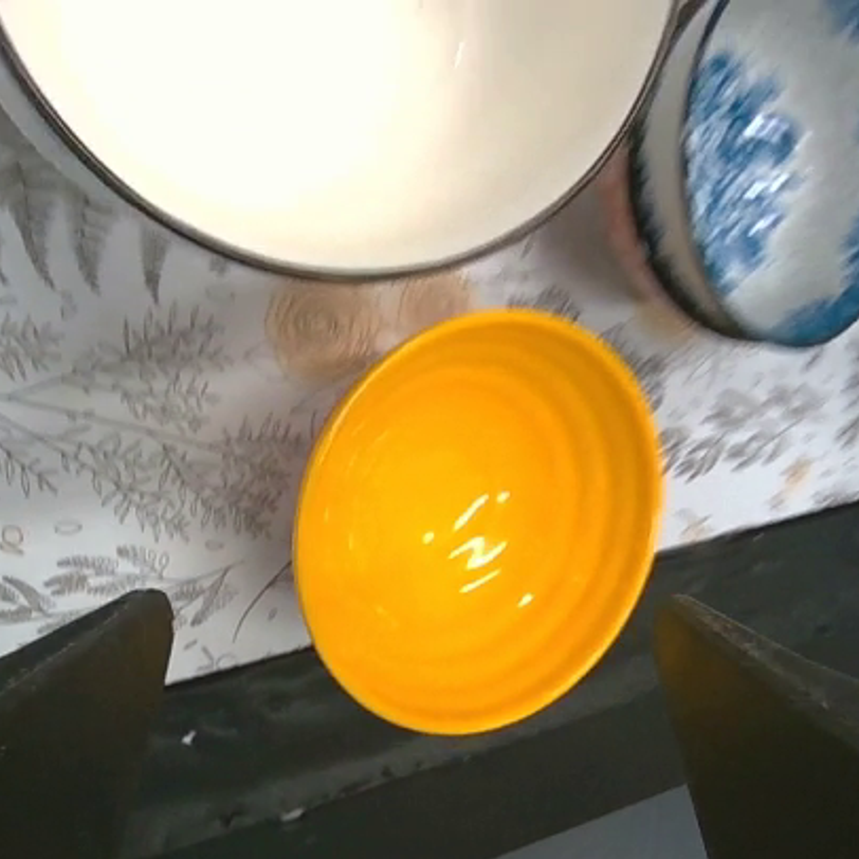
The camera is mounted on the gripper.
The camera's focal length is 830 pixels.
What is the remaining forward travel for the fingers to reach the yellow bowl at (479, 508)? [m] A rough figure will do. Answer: 0.10 metres
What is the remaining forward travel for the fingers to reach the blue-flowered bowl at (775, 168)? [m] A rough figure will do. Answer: 0.21 metres
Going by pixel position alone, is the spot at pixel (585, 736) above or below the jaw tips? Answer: Below
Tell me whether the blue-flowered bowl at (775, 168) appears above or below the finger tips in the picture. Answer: Above
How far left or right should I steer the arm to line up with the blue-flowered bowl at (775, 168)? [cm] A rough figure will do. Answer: 13 centimetres to the right
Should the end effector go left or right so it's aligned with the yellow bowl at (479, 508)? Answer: Right
